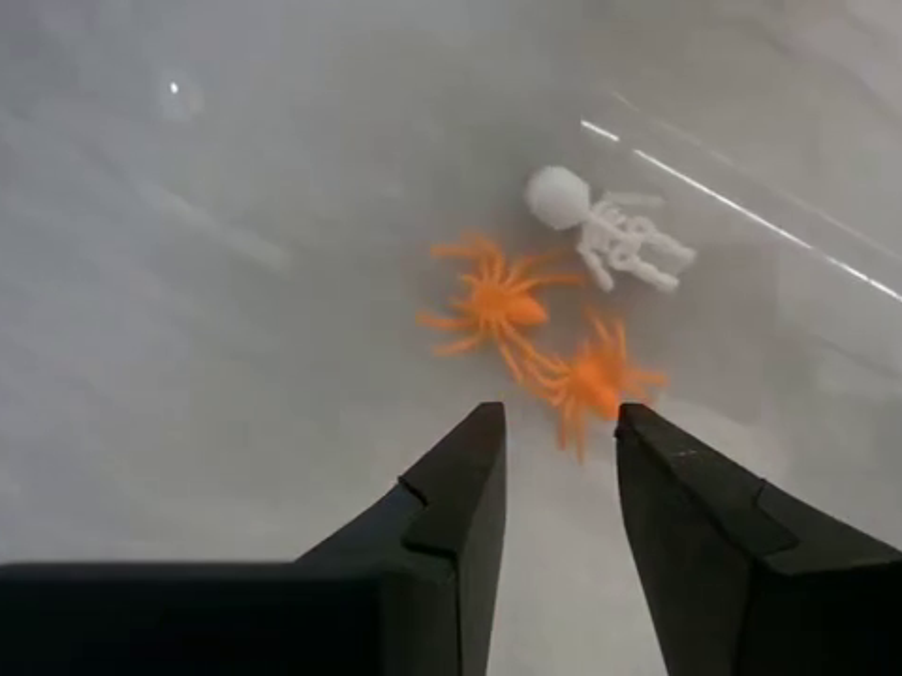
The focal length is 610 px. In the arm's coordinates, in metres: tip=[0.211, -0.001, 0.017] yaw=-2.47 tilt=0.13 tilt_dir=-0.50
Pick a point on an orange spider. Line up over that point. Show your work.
Orange spider: at (502, 307)
Where the gripper would land: (571, 392)
Error right in the image ~ -0.015 m
Error up in the image ~ 0.018 m
Image right, in the arm's axes = (cos(yaw), sin(yaw)) = (cos(-2.47), sin(-2.47)) = (-0.783, -0.622)
Image up, in the arm's axes = (-sin(yaw), cos(yaw)) = (0.622, -0.783)
Move = error right * image right + error up * image up = -0.015 * (-0.783, -0.622) + 0.018 * (0.622, -0.783) = (0.023, -0.005) m
Goal = tip + move = (0.211, -0.001) + (0.023, -0.005) = (0.234, -0.006) m
Length of the move = sqrt(0.023**2 + (-0.005)**2) = 0.024 m
Lined up already (within 0.02 m)? 0.024 >= 0.02, so no
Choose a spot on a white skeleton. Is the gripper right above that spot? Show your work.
White skeleton: at (615, 235)
Where the gripper would land: (571, 392)
Error right in the image ~ 0.008 m
Error up in the image ~ 0.034 m
Image right, in the arm's axes = (cos(yaw), sin(yaw)) = (cos(-2.47), sin(-2.47)) = (-0.783, -0.622)
Image up, in the arm's axes = (-sin(yaw), cos(yaw)) = (0.622, -0.783)
Move = error right * image right + error up * image up = 0.008 * (-0.783, -0.622) + 0.034 * (0.622, -0.783) = (0.015, -0.032) m
Goal = tip + move = (0.211, -0.001) + (0.015, -0.032) = (0.226, -0.033) m
Length of the move = sqrt(0.015**2 + (-0.032)**2) = 0.035 m
Lined up (within 0.02 m)? 0.035 >= 0.02, so no
